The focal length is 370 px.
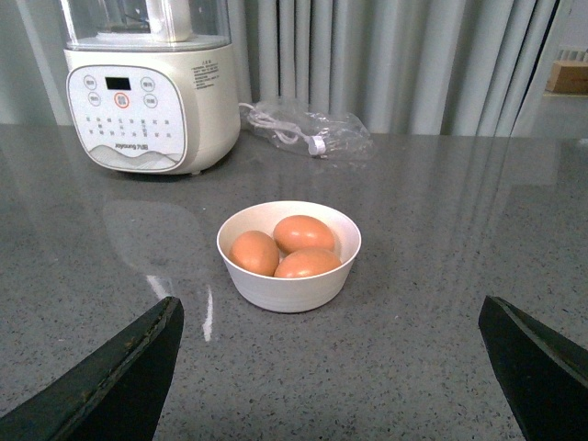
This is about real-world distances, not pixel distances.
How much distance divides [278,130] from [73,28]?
32.2 cm

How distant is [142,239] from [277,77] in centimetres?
42.8

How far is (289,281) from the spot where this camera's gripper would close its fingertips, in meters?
0.154

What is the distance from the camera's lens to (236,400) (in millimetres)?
224

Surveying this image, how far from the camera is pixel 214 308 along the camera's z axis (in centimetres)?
29.3

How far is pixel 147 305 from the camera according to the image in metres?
0.295

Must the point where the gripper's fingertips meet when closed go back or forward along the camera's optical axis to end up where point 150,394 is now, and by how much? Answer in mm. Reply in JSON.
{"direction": "back", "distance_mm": 18}

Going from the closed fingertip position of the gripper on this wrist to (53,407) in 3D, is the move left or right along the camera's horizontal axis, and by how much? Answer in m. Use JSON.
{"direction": "left", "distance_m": 0.048}

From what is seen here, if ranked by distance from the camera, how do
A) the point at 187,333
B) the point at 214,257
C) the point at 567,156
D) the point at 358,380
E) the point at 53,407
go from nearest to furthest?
the point at 53,407, the point at 358,380, the point at 187,333, the point at 214,257, the point at 567,156

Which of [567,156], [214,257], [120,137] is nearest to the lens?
[214,257]

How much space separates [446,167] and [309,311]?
38.1 centimetres

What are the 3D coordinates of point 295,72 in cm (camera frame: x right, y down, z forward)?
(0.1, -27.9, 66.6)

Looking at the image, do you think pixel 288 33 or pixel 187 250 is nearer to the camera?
pixel 187 250

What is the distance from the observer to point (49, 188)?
1.596 feet

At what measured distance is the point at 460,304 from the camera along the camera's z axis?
11.71 inches

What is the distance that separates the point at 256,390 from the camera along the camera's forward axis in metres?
0.229

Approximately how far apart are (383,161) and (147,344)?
1.788 feet

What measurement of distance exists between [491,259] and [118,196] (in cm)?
43.6

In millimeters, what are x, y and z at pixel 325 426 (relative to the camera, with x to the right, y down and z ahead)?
(18, 117, 210)

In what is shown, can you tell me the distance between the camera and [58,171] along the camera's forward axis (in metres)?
0.540

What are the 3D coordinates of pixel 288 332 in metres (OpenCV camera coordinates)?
(-0.005, 0.079, 0.271)

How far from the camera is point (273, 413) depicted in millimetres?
217

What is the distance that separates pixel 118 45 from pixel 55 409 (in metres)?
0.465

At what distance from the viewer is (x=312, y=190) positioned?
0.485 meters

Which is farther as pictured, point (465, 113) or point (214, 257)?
point (465, 113)

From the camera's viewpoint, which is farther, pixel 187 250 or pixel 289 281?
pixel 187 250

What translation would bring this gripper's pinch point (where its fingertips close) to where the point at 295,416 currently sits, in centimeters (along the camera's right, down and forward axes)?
(-0.8, 9.1, 11.5)
